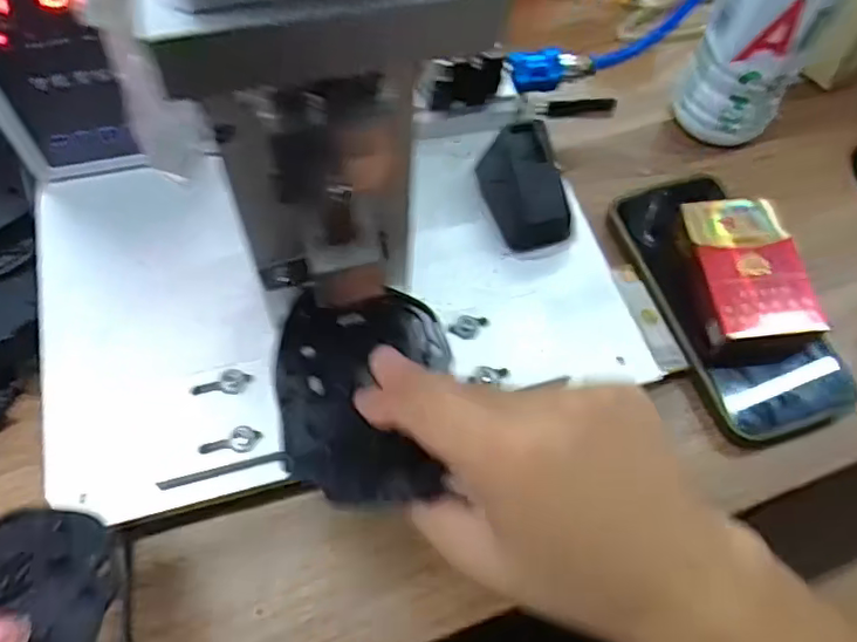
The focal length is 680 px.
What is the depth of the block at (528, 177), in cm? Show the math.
Opposite edges: (503, 127), (541, 248)
Real size: about 7.3 cm
Size in the image = sqrt((541 - 503)^2 + (248 - 127)^2) = 127 px
Distance from the camera = focal length * real size / size in the image = 680 * 7.3 / 127 = 39.1 cm
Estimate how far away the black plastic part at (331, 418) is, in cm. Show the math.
Opposite edges: (387, 288), (387, 502)
Real size: about 9.0 cm
Size in the image = 502 - 288 = 214 px
Distance from the camera = focal length * real size / size in the image = 680 * 9.0 / 214 = 28.6 cm
